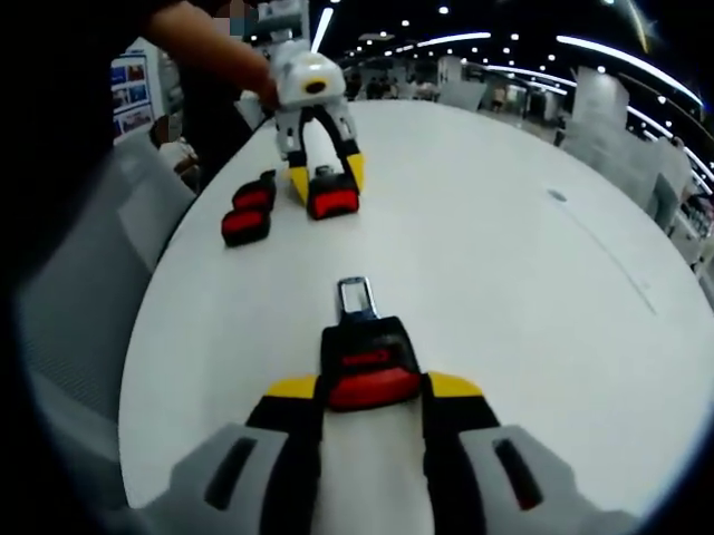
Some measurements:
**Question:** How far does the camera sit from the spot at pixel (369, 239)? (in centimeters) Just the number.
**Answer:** 21.5

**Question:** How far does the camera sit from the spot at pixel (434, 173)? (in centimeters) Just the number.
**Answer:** 32.1

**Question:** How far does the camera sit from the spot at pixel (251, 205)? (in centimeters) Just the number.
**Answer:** 23.4

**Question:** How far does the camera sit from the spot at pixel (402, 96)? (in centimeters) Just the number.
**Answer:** 376.8

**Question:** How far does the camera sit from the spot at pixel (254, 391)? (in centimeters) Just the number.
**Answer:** 12.1

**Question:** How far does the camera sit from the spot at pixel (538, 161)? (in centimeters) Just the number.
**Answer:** 42.8

